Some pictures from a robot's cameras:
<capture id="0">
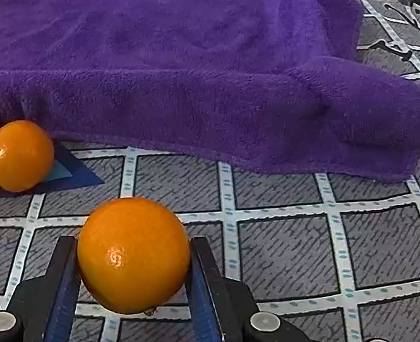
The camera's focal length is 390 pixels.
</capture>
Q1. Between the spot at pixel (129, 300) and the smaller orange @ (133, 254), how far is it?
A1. 1.3 cm

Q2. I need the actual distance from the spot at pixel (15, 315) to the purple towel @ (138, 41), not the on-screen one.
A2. 20.2 cm

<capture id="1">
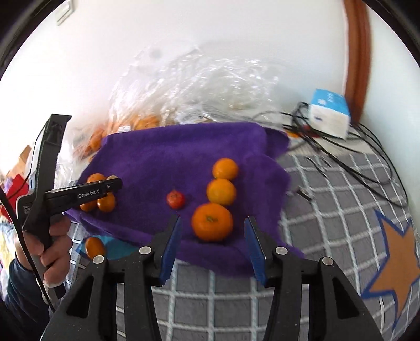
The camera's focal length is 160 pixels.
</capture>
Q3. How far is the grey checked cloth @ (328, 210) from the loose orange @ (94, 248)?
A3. 30.9 cm

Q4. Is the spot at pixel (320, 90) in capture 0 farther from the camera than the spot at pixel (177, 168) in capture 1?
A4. No

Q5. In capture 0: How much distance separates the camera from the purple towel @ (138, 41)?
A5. 23.8 cm

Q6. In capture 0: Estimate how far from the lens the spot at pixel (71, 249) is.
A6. 10.1 cm

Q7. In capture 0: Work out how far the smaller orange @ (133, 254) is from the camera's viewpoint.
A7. 9.8 cm

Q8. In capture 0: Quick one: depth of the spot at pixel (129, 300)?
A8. 9.8 cm

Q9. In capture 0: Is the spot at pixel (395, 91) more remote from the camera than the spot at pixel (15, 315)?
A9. Yes

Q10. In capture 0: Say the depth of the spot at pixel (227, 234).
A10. 15.0 cm

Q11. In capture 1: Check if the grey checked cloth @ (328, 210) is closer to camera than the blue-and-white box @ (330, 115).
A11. Yes

